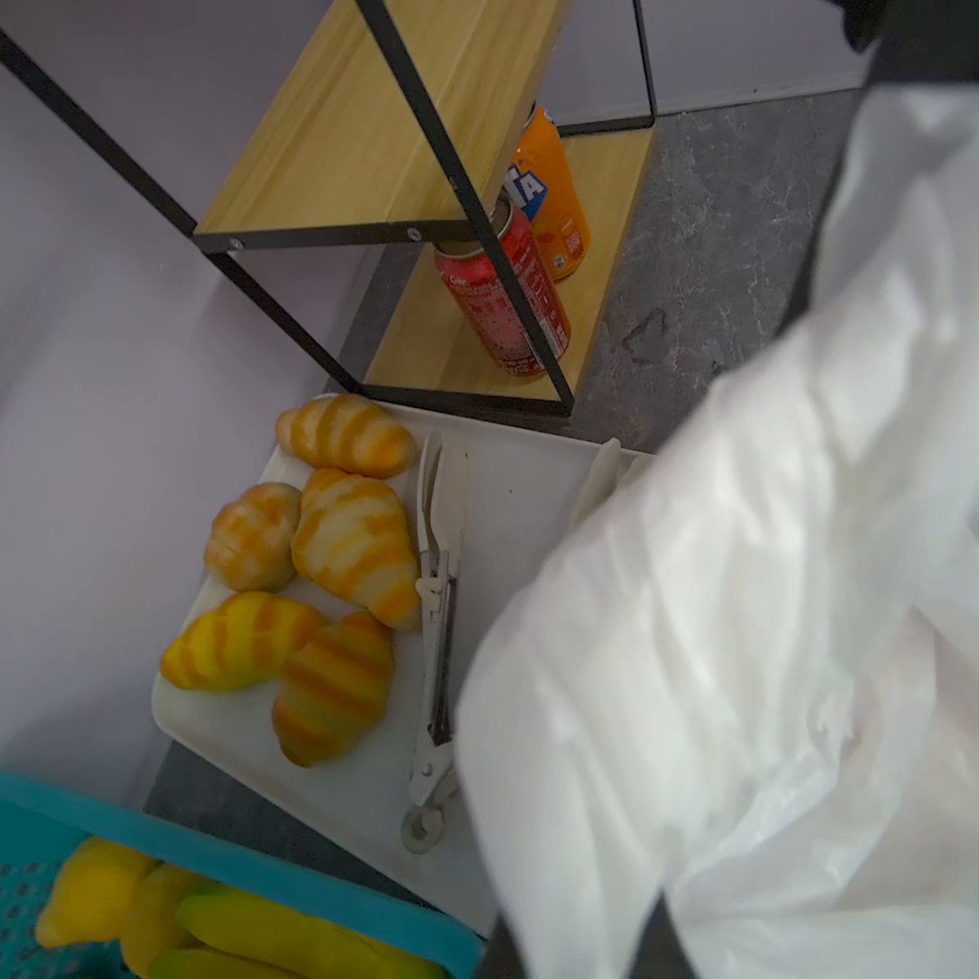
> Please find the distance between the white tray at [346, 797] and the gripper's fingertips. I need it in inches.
12.4
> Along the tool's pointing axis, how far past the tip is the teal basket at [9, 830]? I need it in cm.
14.2
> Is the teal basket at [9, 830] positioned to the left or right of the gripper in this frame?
left
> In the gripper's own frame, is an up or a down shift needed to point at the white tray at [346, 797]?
down
